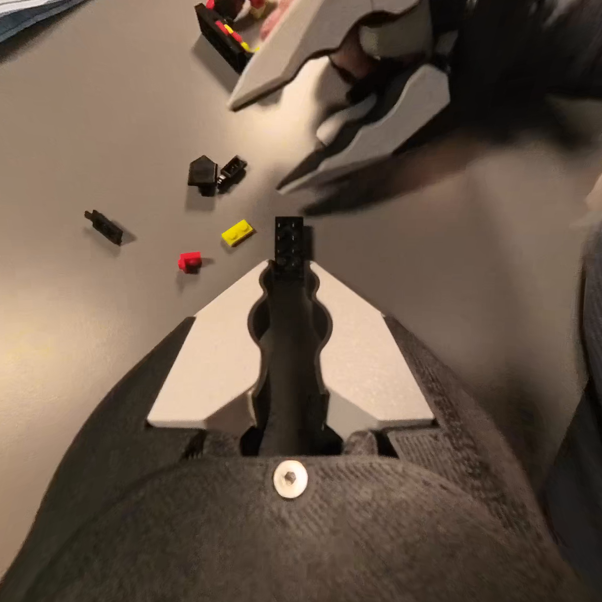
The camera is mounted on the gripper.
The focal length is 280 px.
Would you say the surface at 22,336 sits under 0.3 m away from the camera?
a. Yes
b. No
a.
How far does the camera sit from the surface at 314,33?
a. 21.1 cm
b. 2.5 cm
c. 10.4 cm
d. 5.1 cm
c.
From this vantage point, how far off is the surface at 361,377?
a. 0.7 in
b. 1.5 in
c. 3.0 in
c.
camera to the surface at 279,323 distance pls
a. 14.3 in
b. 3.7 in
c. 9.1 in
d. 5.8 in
d.
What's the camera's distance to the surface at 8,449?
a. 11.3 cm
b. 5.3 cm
a.
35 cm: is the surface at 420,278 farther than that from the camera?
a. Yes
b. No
b.
